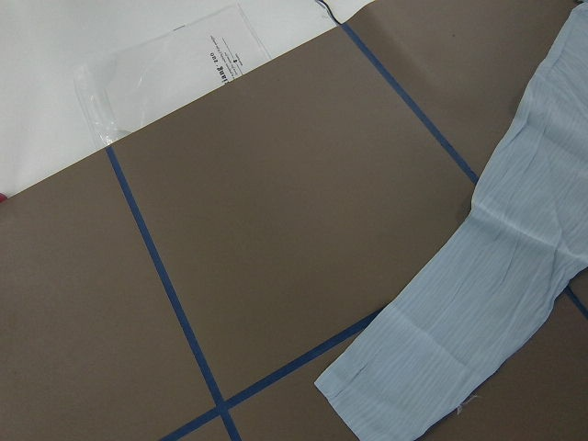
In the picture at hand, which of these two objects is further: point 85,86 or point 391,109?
point 85,86

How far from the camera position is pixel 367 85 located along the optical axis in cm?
61.1

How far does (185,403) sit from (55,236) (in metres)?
0.290

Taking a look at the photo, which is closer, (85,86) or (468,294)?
(468,294)

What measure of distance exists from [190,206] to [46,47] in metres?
0.568

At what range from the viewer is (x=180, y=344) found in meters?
0.507

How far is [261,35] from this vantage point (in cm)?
80.4

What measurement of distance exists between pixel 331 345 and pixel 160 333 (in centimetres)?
20.5

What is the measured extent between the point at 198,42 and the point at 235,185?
391mm

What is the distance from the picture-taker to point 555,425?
43.3cm

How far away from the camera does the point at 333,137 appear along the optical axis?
0.587 meters

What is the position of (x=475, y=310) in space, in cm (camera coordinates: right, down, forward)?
(20.4, 9.9, 48.2)

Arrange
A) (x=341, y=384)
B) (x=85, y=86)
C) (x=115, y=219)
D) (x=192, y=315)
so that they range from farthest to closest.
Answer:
(x=85, y=86)
(x=115, y=219)
(x=192, y=315)
(x=341, y=384)

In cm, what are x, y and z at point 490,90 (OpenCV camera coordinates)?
(26.8, -18.2, 58.6)

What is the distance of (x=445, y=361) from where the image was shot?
466 mm

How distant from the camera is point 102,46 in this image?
2.757 ft

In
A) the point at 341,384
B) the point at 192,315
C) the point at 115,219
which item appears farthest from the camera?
the point at 115,219

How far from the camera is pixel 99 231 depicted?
22.58 inches

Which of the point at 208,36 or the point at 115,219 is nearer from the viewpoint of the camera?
the point at 115,219

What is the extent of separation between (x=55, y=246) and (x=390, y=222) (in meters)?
0.444

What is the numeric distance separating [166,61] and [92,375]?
1.876ft

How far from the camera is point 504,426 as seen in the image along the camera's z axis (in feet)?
1.437

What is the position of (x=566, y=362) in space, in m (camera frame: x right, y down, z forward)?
(0.289, 0.148, 0.453)
